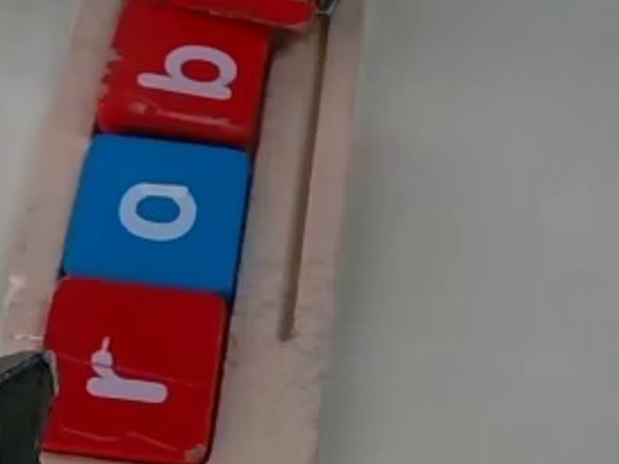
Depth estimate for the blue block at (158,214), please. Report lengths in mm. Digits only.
163

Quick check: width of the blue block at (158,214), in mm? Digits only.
31

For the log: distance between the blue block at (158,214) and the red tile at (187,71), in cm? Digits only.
3.2

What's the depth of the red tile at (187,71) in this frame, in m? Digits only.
0.175

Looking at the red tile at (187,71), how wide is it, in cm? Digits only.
3.0

